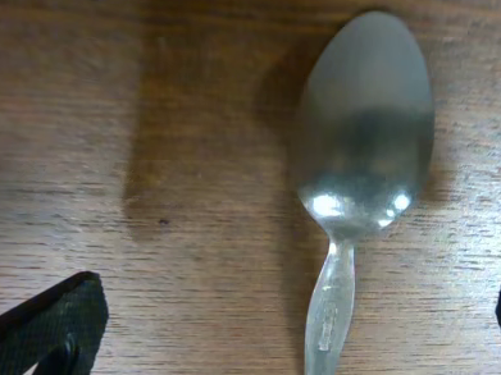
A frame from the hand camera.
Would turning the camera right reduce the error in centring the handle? yes
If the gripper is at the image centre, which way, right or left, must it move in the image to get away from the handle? left
